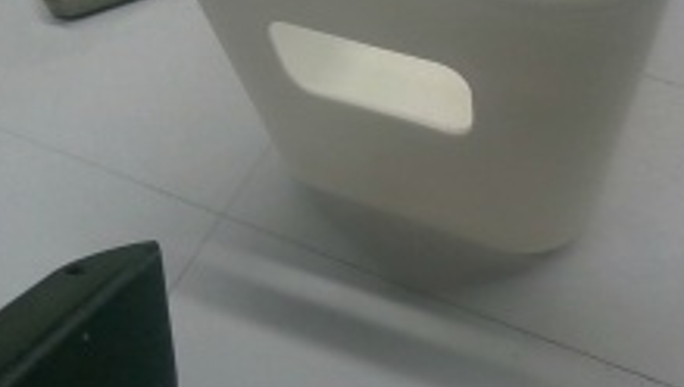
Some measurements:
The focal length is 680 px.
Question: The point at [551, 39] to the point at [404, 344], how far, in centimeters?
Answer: 9.5 cm

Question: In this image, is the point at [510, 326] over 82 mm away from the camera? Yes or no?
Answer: yes

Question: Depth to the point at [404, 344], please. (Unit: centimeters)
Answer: 17.0 cm

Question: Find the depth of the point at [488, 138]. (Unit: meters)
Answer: 0.130 m

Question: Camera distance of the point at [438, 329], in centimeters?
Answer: 17.1 cm

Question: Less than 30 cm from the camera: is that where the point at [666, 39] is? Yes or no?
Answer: yes

